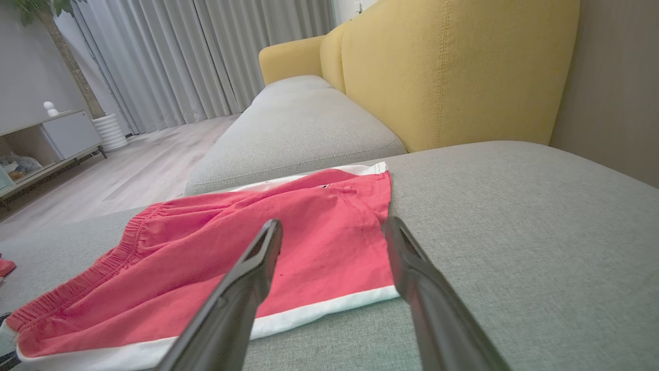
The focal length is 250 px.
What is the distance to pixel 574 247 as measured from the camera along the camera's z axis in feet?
0.667

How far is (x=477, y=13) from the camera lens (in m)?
0.428

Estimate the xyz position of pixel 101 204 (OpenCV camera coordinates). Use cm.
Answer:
(-135.9, -1.1, 147.3)

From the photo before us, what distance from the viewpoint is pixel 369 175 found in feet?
1.138

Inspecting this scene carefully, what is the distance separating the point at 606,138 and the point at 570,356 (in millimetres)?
562

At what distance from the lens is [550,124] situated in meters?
0.546

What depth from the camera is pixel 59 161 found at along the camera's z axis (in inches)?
78.84

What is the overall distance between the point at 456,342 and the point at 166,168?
7.185 ft

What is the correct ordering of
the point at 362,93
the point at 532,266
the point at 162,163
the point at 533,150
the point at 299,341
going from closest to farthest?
the point at 299,341 → the point at 532,266 → the point at 533,150 → the point at 362,93 → the point at 162,163

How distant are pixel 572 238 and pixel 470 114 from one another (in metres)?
0.379

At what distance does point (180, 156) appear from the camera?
2051 millimetres

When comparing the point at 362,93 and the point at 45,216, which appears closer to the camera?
the point at 362,93

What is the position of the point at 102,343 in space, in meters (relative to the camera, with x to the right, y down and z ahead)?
(-0.162, 0.098, 0.174)

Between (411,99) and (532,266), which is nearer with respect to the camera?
(532,266)

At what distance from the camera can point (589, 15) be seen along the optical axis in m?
0.445

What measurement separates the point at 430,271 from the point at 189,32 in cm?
387.3

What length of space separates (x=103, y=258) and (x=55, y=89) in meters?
3.479

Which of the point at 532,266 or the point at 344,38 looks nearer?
the point at 532,266

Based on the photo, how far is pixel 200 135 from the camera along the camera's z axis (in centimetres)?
257.7

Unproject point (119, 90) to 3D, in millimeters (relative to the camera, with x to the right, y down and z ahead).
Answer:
(-2621, -1449, 3075)

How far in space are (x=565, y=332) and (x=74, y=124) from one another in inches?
126.91

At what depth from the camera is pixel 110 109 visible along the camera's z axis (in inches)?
118.75

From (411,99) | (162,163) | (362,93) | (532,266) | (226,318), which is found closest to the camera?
(226,318)
